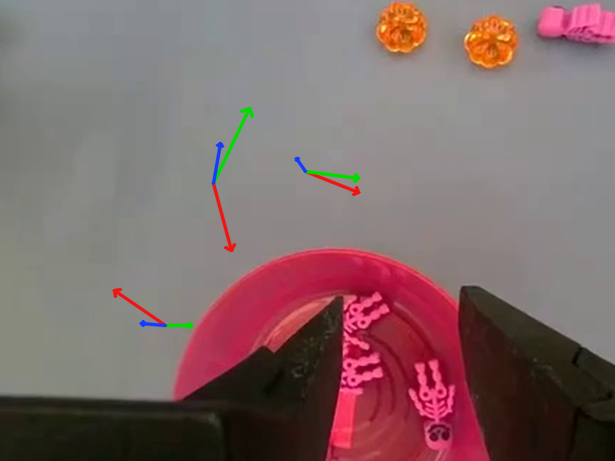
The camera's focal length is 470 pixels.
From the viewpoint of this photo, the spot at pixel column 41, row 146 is 253 millimeters away.
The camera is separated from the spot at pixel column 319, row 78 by 229 millimeters.
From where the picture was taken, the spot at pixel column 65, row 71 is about 256 millimeters away.
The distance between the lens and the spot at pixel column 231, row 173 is 231 millimeters.
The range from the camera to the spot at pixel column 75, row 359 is 233 millimeters.
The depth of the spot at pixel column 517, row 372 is 71 millimeters.
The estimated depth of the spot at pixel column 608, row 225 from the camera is 194 millimeters.
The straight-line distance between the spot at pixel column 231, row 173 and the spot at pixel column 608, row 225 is 175 millimeters.
